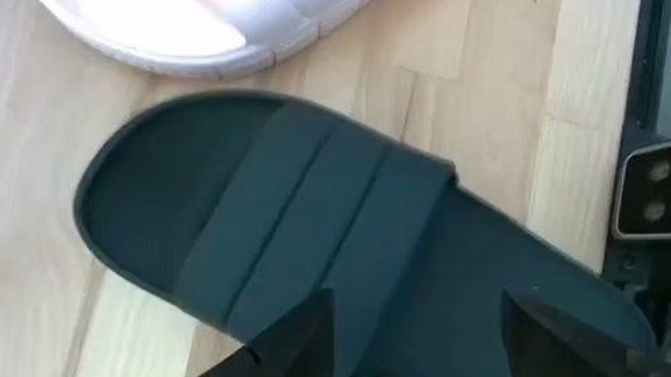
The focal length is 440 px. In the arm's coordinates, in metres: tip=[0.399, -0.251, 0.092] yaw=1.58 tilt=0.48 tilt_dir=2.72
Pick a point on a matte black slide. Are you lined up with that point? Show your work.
Matte black slide: pixel (253, 203)
Spot straight below the gripper: (378, 293)
Gap right in the image ≈ -0.044 m
Gap up in the image ≈ 0.032 m
Image right, in the arm's axes = (cos(yaw), sin(yaw)) = (cos(1.58), sin(1.58)) = (-0.009, 1.000)
Image up, in the arm's axes = (-sin(yaw), cos(yaw)) = (-1.000, -0.009)
Move = gap right × image right + gap up × image up = -0.044 × (-0.009, 1.000) + 0.032 × (-1.000, -0.009) = (-0.032, -0.044) m
New position = tip + move = (0.399, -0.251) + (-0.032, -0.044) = (0.367, -0.295) m
Length of the move = √((-0.032)² + (-0.044)²) = 0.054 m
Lined up (within 0.02 m)? 0.054 ≥ 0.02, so no
